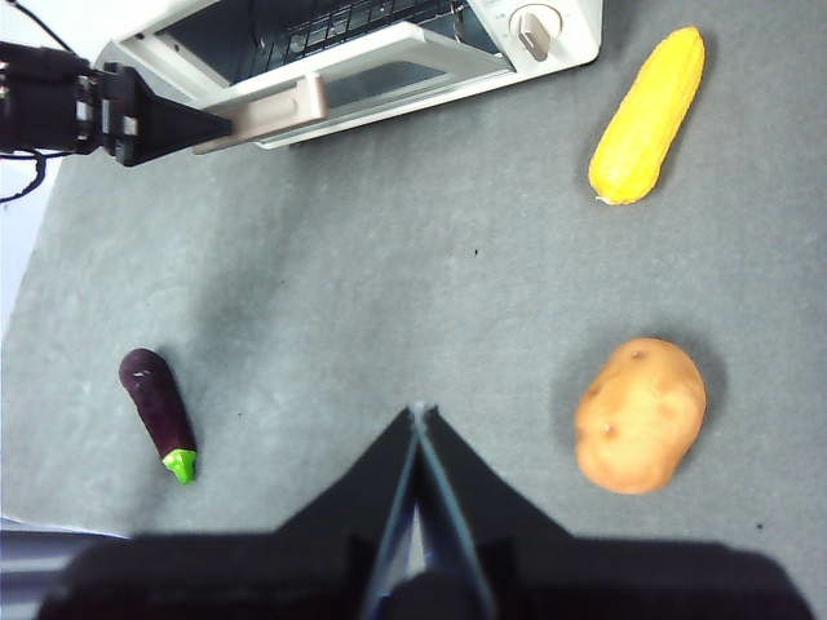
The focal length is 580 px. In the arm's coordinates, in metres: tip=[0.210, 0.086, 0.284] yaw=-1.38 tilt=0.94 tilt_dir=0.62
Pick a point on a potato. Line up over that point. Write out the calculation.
Potato: pixel (641, 416)
Going straight down, the gripper lands at: (649, 529)
Gap right in the picture ≈ 0.014 m
Gap up in the picture ≈ 0.053 m
Picture right, in the arm's axes = (cos(yaw), sin(yaw)) = (cos(-1.38), sin(-1.38)) = (0.190, -0.982)
Picture up, in the arm's axes = (-sin(yaw), cos(yaw)) = (0.982, 0.190)
Move = gap right * picture right + gap up * picture up = 0.014 * (0.190, -0.982) + 0.053 * (0.982, 0.190) = (0.055, -0.004) m
Goal = tip + move = (0.210, 0.086) + (0.055, -0.004) = (0.265, 0.082) m
Distance to move = sqrt(0.055^2 + (-0.004)^2) = 0.055 m
Lined up already (within 0.02 m)? 0.055 >= 0.02, so no
